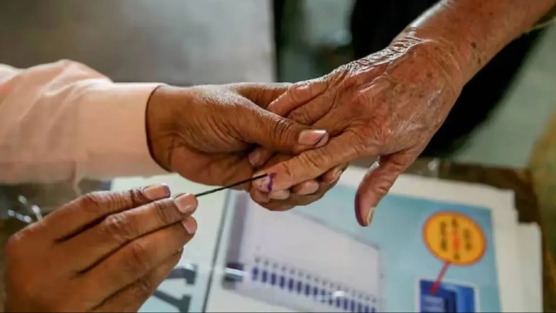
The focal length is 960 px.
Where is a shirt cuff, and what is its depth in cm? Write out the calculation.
Location: (115, 132)
Edge pixels: (115, 83), (115, 176)
Size in the image = 176 - 83 = 93 px
Real size: about 7.2 cm
Distance = focal length * real size / size in the image = 960 * 7.2 / 93 = 74.3 cm
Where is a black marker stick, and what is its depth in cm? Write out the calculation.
Location: (231, 185)
Edge pixels: (195, 196), (268, 174)
Size in the image = sqrt((268 - 195)^2 + (196 - 174)^2) = 76 px
Real size: about 5.5 cm
Distance = focal length * real size / size in the image = 960 * 5.5 / 76 = 69.5 cm
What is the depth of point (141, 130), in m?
0.734
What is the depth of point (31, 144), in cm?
72.0
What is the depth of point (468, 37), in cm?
71.9
